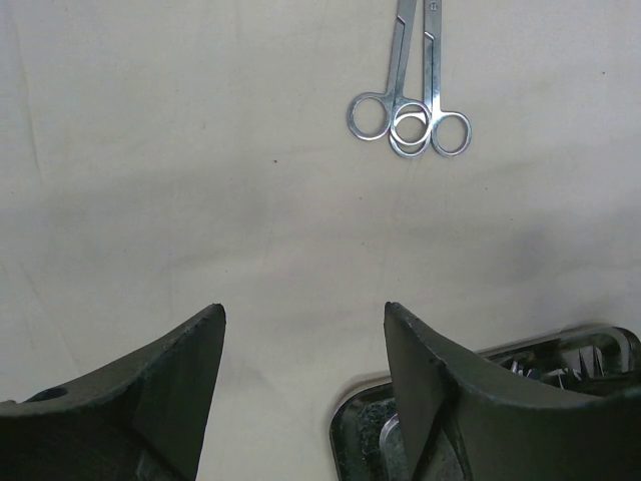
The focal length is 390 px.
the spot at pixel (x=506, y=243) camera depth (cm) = 27
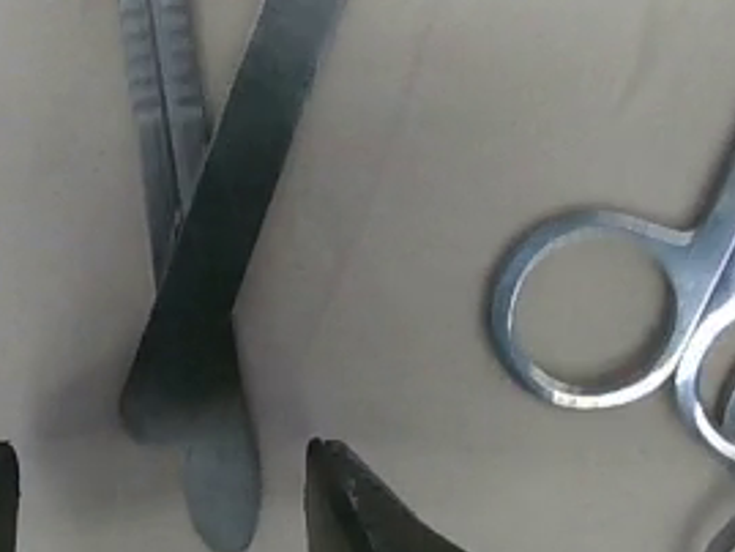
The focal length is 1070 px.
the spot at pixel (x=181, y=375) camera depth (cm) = 16
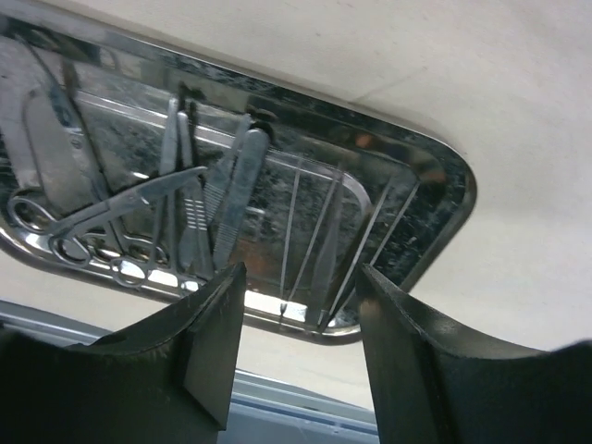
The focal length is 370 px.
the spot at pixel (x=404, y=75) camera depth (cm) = 13
